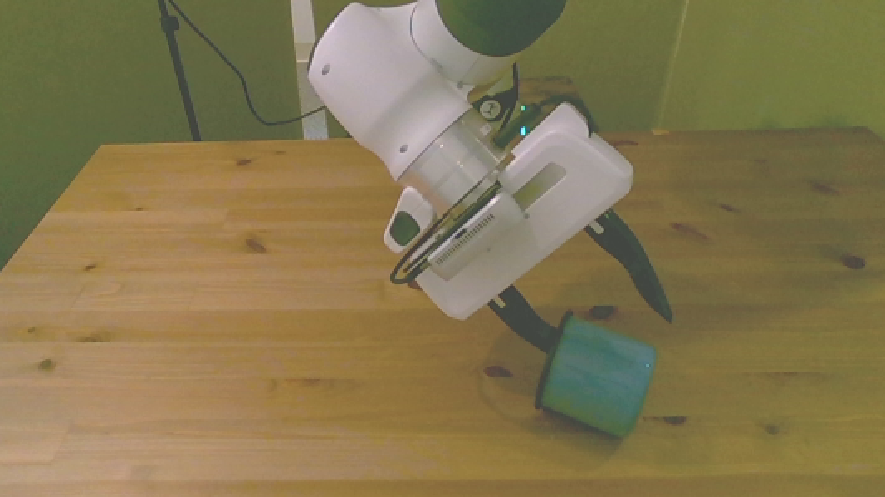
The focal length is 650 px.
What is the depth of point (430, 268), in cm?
55.3
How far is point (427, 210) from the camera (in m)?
0.509
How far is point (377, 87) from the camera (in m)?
0.491
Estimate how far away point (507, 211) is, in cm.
50.6
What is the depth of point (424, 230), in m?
0.525
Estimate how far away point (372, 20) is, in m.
0.508
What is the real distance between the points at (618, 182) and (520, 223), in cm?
8.1
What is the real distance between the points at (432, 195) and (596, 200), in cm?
12.0
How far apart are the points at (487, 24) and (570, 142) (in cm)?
10.2
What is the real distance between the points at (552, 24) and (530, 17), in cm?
2.3
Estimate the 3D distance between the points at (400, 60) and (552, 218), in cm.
16.5
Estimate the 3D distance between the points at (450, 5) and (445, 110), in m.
0.077
